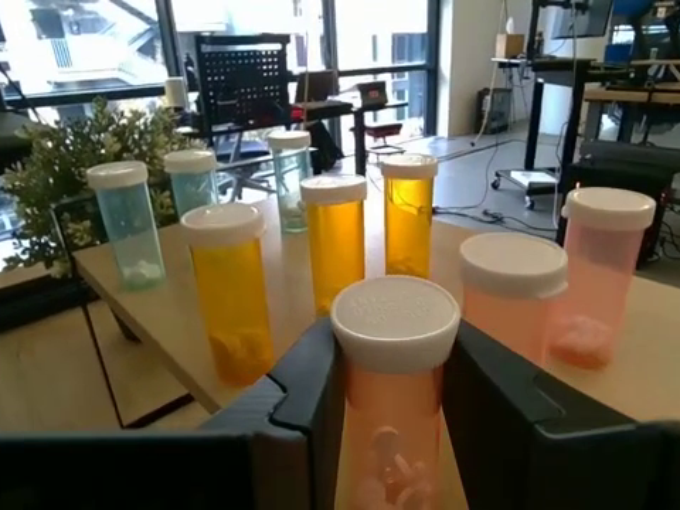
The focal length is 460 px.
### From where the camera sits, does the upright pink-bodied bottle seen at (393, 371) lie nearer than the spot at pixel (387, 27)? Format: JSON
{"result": true}

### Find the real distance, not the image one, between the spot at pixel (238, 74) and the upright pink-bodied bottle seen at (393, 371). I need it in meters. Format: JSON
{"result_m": 2.345}

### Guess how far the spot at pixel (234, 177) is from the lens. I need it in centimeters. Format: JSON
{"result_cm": 352.4}

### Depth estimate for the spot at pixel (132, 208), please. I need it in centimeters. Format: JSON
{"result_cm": 23.4}

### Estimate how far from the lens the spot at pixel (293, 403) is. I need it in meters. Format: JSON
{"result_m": 0.066}

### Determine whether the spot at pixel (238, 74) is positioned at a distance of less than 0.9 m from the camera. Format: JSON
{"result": false}

